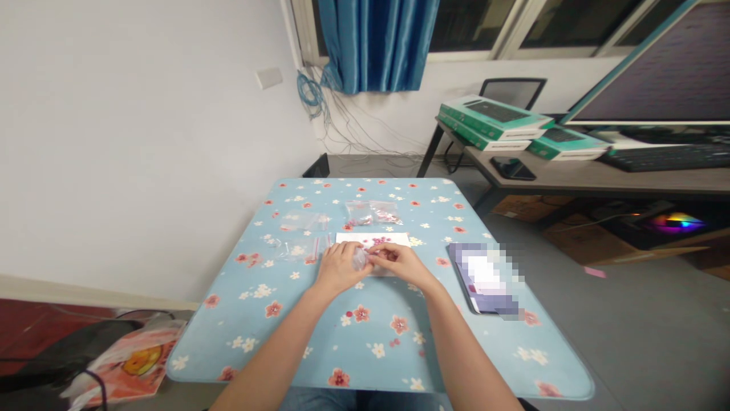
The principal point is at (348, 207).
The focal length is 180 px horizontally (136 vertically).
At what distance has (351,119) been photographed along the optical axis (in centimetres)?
181.2

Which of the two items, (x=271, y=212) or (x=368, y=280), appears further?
(x=271, y=212)

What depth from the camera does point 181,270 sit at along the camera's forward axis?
544 mm

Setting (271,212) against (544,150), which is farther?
(544,150)

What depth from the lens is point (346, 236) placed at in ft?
1.44

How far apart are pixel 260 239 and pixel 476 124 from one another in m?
0.92

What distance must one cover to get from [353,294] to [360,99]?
6.555 feet

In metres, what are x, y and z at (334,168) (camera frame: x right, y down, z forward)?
(-0.147, -0.531, 1.888)

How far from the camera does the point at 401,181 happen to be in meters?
0.61

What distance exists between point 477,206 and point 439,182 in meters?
0.17

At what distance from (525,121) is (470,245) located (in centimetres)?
62.2

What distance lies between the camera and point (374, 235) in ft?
1.44

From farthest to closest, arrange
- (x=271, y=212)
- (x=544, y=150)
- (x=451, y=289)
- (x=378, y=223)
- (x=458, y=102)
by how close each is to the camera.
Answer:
(x=458, y=102) → (x=544, y=150) → (x=271, y=212) → (x=378, y=223) → (x=451, y=289)

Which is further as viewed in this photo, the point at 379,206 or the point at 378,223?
the point at 379,206

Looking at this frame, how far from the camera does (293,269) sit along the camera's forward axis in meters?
0.38

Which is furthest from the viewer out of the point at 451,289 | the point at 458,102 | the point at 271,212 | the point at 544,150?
the point at 458,102

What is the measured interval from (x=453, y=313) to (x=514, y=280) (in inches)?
6.89

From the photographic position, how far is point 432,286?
10.98 inches

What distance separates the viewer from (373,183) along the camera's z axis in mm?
605

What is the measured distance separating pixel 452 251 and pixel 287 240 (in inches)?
14.85

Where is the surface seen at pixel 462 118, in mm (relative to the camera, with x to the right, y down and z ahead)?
(489, -504, 783)

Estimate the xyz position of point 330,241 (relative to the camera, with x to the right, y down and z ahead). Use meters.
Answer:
(-0.041, 0.106, 0.425)

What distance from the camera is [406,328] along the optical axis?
295mm
